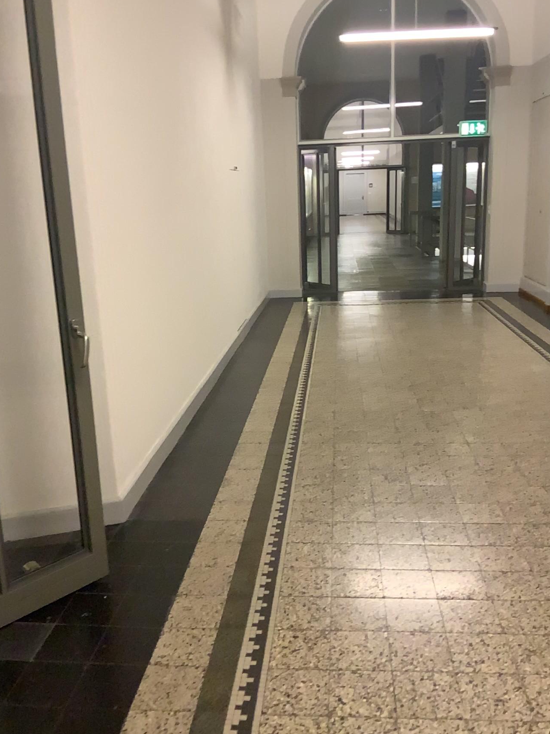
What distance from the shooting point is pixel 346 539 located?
3043 mm

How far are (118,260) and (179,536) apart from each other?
136 centimetres

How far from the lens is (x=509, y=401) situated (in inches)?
189

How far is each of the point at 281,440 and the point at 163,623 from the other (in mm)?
1867

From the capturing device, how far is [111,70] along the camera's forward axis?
3261 mm

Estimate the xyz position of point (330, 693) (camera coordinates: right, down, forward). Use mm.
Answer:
(170, 1003, 2132)

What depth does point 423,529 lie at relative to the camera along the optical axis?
310 cm

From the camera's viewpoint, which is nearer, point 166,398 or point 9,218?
point 9,218

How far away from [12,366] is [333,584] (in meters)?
1.65

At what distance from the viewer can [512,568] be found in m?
2.76

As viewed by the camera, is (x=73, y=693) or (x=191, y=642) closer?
(x=73, y=693)

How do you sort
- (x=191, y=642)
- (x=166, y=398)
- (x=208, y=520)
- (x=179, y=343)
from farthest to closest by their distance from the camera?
1. (x=179, y=343)
2. (x=166, y=398)
3. (x=208, y=520)
4. (x=191, y=642)

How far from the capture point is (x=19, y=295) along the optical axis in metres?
2.93

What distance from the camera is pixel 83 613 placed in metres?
2.57

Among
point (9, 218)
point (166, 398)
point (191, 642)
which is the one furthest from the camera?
point (166, 398)

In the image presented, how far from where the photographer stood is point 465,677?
2.17 m

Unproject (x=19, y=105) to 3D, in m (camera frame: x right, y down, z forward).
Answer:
(-1.06, -1.07, 2.78)

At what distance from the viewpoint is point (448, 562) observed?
9.28 ft

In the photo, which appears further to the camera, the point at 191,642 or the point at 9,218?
the point at 9,218

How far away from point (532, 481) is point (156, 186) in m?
2.71

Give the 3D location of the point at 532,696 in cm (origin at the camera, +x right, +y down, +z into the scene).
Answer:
(78, 99, 209)

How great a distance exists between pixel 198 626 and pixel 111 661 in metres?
0.32

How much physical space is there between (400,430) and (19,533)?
7.65 feet
